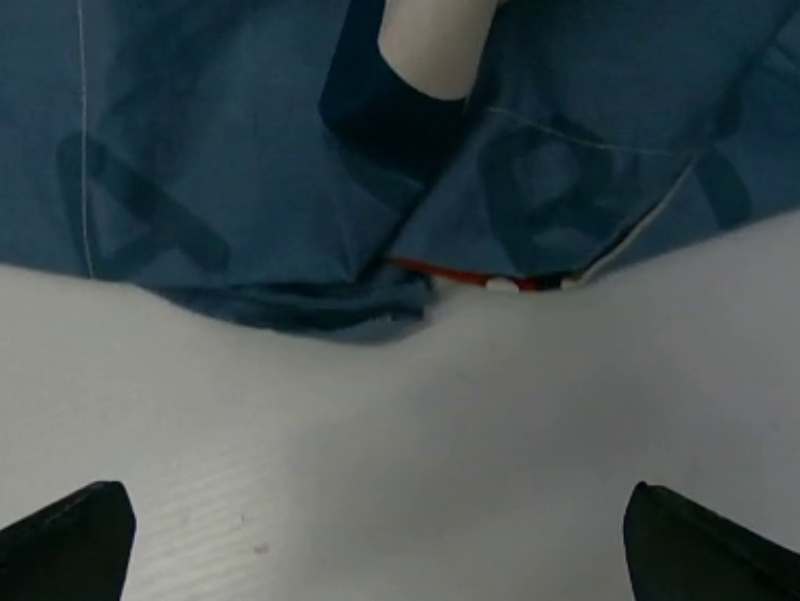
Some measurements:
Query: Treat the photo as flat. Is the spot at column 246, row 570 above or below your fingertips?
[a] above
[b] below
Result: [b] below
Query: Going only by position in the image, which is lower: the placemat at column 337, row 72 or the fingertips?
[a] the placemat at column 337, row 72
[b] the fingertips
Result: [b] the fingertips
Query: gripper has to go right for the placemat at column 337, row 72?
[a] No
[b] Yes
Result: [a] No
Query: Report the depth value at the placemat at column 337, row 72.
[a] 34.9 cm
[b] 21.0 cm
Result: [b] 21.0 cm
